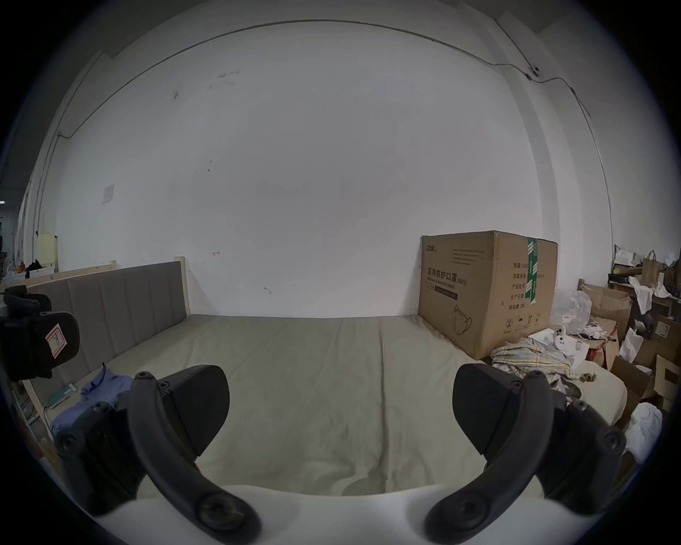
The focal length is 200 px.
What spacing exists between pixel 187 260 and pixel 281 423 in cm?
116.7

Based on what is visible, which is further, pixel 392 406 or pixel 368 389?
pixel 368 389

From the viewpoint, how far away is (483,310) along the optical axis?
2.033 ft

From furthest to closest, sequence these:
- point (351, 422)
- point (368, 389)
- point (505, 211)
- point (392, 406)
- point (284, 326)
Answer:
point (505, 211), point (284, 326), point (368, 389), point (392, 406), point (351, 422)

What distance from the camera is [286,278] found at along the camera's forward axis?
3.683 ft

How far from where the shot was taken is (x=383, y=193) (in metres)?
1.102

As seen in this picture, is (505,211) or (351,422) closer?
(351,422)

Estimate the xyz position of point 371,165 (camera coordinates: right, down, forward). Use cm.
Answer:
(18.1, -63.0, 107.4)

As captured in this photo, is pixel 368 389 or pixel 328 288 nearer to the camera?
pixel 368 389

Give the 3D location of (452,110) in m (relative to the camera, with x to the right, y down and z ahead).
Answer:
(0.829, -1.198, 1.016)

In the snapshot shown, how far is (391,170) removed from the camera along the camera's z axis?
3.555 feet

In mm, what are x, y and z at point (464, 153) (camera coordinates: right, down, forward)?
(869, -834, 1072)

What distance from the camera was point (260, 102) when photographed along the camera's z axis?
95.2 cm

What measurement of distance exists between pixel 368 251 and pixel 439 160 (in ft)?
2.551

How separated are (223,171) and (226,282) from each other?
0.689 metres

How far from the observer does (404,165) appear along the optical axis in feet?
3.549

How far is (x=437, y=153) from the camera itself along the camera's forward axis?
107.2cm

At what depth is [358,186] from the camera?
1086 millimetres

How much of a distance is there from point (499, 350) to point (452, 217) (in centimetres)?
86.7

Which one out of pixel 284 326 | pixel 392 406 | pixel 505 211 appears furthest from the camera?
pixel 505 211

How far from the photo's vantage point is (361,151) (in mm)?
1057

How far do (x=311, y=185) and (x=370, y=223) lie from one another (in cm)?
39.7

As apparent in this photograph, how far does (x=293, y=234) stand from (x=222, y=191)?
533mm
